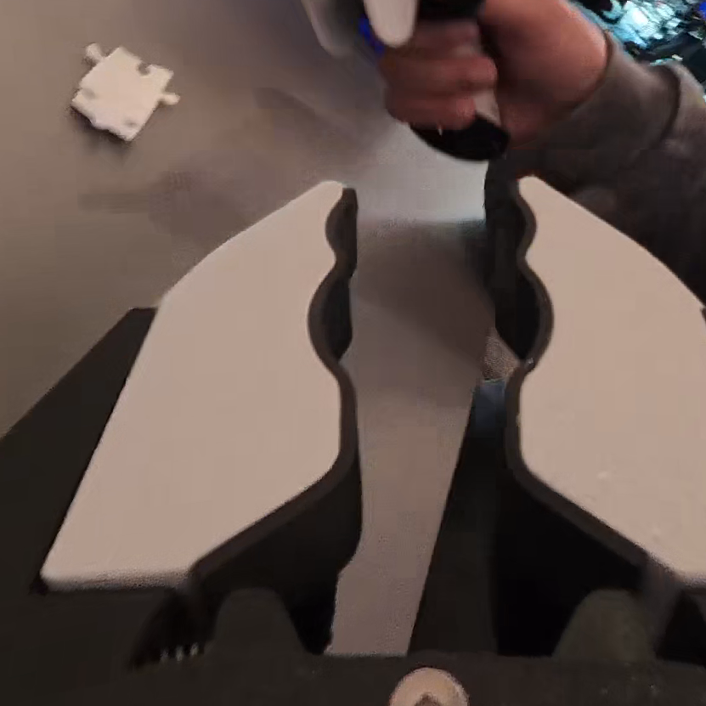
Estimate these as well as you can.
Of pixel <320, 467> and pixel <387, 471>, the one nearer the lens is pixel <320, 467>.
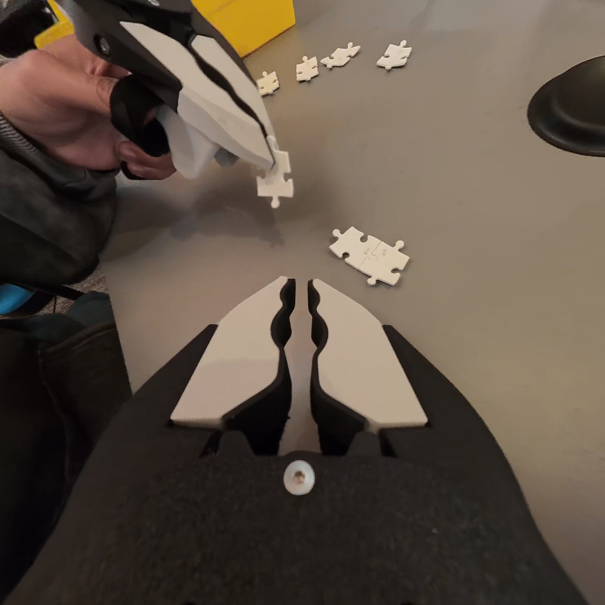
Of pixel <157, 328> and the grey table seen at <458, 229>, the one nearer the lens is the grey table seen at <458, 229>.
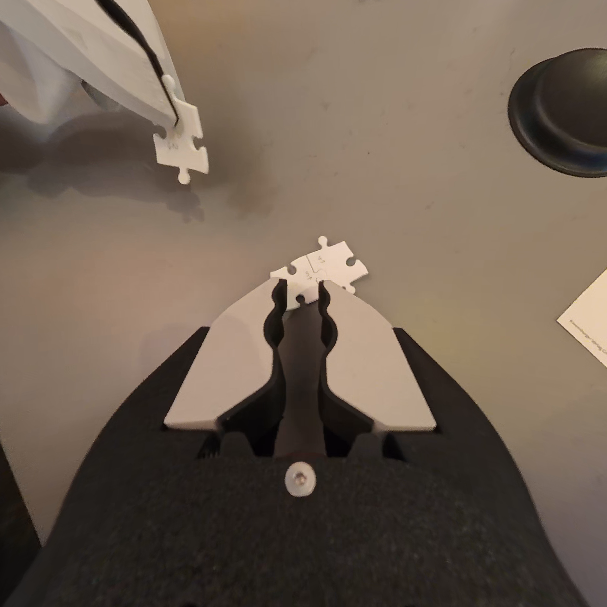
Of pixel <320, 426> and the grey worktop seen at <427, 164>, the one nearer the lens is pixel <320, 426>.
